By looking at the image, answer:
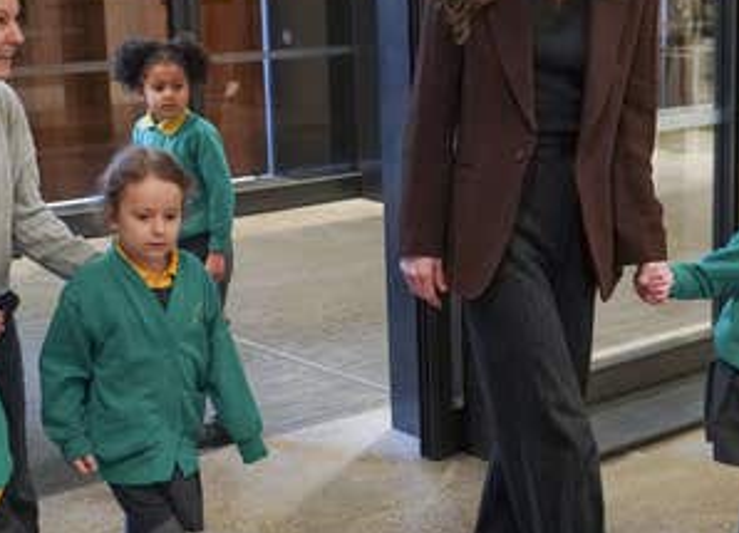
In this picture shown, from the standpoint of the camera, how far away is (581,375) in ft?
9.31

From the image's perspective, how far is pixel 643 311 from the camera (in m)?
4.87

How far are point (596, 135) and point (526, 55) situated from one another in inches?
7.3

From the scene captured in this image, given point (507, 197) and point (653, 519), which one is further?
point (653, 519)

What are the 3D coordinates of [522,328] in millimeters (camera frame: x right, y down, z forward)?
(267, 109, 2682)

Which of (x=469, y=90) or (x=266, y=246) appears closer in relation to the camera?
(x=469, y=90)

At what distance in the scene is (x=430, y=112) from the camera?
2.75 meters

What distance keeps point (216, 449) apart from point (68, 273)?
61.5 inches

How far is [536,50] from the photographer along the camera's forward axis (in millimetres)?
2663

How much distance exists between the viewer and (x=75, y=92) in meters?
8.61

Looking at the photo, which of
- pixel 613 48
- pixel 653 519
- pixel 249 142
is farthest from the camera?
pixel 249 142

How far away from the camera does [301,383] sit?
511 centimetres

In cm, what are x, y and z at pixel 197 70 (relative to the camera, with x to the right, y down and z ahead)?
(-47, -53, 418)

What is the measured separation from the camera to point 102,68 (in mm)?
8617

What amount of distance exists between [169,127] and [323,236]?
3952mm

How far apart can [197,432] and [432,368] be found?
1.42 metres

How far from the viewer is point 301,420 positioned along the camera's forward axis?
4645mm

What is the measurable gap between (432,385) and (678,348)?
3.53ft

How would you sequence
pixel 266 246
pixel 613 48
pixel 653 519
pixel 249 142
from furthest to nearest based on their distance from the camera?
pixel 249 142 > pixel 266 246 > pixel 653 519 > pixel 613 48

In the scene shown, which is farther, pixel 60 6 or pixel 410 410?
pixel 60 6

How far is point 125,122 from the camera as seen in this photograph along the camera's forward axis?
884 centimetres

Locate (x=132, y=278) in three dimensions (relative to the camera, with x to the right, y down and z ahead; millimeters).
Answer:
(-420, 22, 2724)

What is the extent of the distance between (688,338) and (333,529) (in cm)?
170
